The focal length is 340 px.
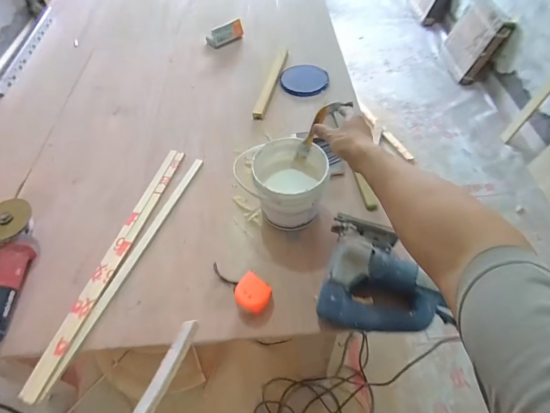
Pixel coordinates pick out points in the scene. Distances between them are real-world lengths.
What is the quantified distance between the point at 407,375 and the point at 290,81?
3.550ft

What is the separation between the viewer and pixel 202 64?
118.9 cm

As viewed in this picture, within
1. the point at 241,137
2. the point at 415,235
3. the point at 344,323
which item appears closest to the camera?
the point at 415,235

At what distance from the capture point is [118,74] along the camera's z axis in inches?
46.26

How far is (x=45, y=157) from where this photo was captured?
96.0 centimetres

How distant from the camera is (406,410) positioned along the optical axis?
119.0 cm

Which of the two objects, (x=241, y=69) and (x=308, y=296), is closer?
(x=308, y=296)

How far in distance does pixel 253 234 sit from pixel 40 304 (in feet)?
1.479

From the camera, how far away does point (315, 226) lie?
0.774 m

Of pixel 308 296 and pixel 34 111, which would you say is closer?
pixel 308 296

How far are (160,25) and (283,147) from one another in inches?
38.12

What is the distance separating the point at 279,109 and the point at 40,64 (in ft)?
2.974

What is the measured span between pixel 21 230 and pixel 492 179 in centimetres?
183.0

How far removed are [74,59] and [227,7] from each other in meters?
0.625

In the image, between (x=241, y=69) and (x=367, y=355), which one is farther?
(x=367, y=355)

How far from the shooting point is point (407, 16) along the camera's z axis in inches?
93.50

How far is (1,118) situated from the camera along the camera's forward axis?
1.061 meters

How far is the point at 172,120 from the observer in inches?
39.55

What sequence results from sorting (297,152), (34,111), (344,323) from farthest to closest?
(34,111)
(297,152)
(344,323)

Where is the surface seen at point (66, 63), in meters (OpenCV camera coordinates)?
(-0.744, -0.509, 1.232)

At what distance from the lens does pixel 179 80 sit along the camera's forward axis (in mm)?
1133

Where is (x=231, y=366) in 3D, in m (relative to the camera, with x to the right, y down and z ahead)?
(-0.158, 0.580, 1.253)

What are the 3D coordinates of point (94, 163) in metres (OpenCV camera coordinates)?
(-0.484, -0.116, 0.922)
